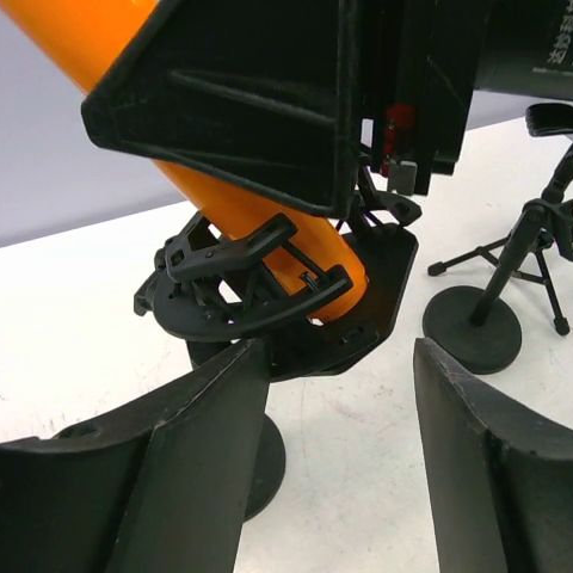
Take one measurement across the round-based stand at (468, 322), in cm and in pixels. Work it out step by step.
True size ≈ 11.3 cm
Edges: (435, 296), (515, 359)
Size in the image = √((515 - 435)² + (359 - 296)²) = 102 px
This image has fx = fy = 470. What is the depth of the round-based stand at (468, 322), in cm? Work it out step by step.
Depth = focal length × true size / size in the image = 470 × 11.3 / 102 = 52.1 cm
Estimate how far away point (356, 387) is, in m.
0.483
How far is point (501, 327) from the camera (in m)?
0.536
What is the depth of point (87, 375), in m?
0.450
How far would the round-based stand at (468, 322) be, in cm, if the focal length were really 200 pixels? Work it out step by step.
Depth = focal length × true size / size in the image = 200 × 11.3 / 102 = 22.2 cm
